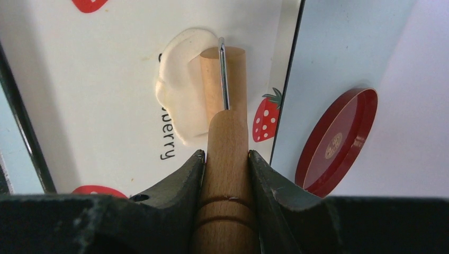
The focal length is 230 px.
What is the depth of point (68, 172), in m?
0.18
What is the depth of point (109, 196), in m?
0.04
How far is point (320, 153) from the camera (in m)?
0.50
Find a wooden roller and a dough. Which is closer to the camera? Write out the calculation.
Wooden roller: pixel (225, 229), depth ≈ 9.0 cm
Dough: pixel (180, 92), depth ≈ 20.9 cm
Comparison: 9.0 < 20.9
Answer: wooden roller
